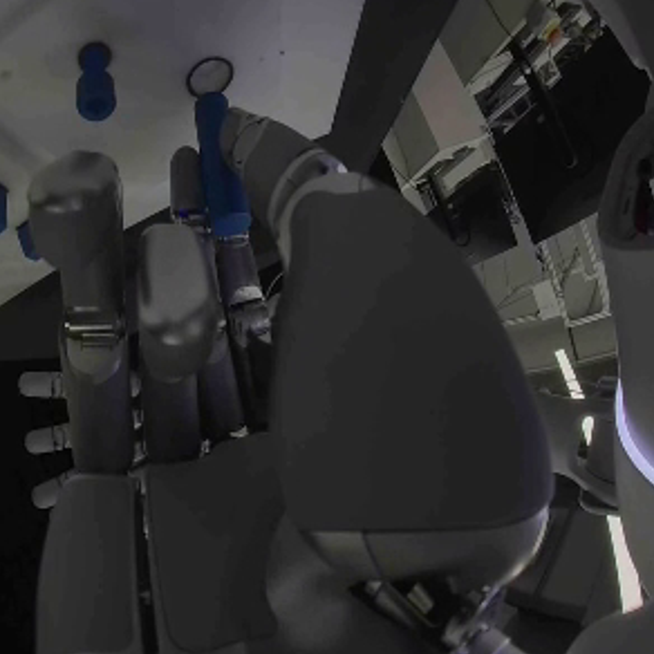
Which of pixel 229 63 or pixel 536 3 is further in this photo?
pixel 536 3

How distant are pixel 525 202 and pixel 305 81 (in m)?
1.13

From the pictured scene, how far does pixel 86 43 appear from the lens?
5.8cm

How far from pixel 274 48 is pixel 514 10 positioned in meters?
0.92

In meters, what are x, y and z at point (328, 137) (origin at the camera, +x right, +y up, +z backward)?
(0.003, 0.127, -0.232)

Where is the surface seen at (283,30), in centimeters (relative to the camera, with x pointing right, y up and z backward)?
(-1.8, 10.7, -10.7)

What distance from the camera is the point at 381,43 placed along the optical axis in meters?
0.15

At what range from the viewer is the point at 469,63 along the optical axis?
2.529ft

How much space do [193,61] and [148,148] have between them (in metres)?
0.05

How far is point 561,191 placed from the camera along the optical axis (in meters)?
0.82

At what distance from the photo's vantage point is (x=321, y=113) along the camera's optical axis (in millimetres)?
190

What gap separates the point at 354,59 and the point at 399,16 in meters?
0.04

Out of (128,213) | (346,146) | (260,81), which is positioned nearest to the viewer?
(260,81)

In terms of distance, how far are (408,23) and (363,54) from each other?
0.03 m

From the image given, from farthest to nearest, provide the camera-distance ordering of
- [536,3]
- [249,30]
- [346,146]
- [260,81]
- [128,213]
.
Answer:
[536,3]
[346,146]
[128,213]
[260,81]
[249,30]

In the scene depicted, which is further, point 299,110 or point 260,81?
point 299,110

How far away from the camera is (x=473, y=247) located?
5.126ft

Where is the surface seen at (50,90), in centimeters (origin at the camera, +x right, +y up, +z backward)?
(-9.9, 6.3, -6.3)

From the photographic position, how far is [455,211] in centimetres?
157.6

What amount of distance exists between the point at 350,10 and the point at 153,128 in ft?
0.36

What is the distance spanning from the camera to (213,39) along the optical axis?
0.09m

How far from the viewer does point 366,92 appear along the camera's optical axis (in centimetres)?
19.4

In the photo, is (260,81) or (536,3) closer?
(260,81)
